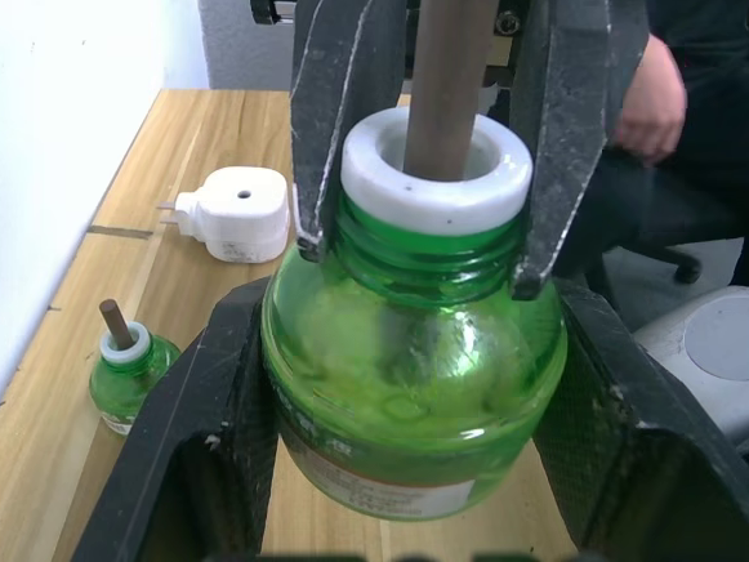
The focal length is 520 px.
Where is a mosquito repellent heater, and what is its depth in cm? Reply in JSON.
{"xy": [237, 212], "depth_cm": 31.5}
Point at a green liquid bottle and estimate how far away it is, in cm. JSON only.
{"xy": [413, 382], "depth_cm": 6.0}
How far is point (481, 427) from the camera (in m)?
0.061
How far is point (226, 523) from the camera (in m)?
0.063
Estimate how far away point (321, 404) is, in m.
0.062
